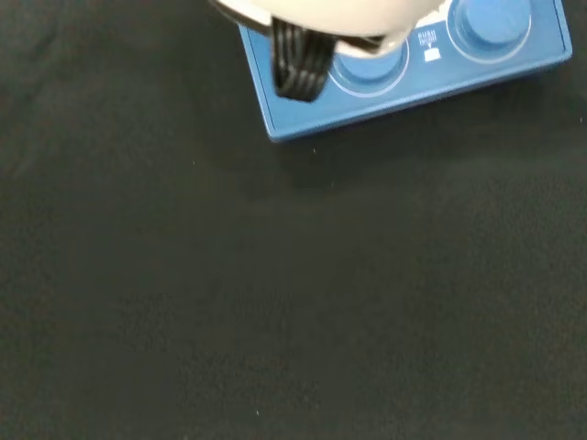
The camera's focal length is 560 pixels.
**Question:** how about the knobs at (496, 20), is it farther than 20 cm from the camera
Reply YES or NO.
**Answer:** YES.

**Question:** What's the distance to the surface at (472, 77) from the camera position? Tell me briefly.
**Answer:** It's roughly 27.9 cm from the lens.

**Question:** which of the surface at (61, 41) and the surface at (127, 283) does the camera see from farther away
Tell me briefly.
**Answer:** The surface at (61, 41) is more distant.

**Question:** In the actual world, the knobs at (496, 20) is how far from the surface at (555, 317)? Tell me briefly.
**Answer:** Around 14.6 cm.

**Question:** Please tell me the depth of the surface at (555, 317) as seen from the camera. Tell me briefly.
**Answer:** Looks like 26.7 cm.

